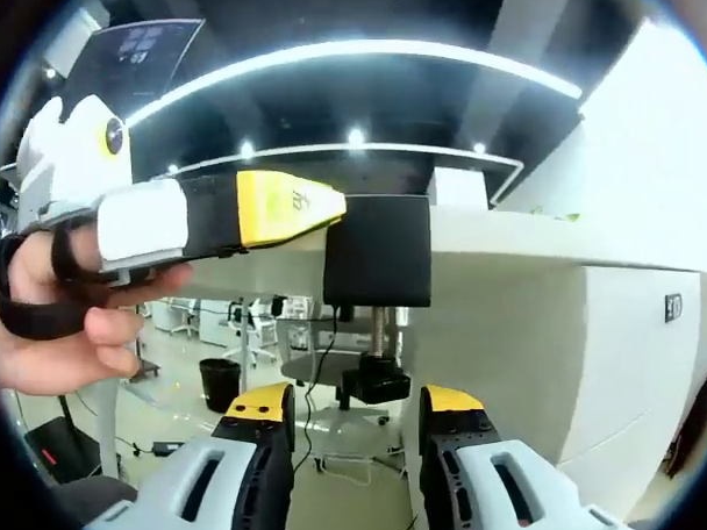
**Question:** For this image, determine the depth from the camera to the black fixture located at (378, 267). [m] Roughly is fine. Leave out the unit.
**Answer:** 0.11

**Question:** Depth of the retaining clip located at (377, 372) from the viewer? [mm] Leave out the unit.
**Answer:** 116

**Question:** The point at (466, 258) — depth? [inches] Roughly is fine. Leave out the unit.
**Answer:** 5

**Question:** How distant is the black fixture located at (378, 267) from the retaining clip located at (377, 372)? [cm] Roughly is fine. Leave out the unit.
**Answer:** 5

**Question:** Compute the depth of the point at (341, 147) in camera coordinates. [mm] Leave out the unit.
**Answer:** 3115

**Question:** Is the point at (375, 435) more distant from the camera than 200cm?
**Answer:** no

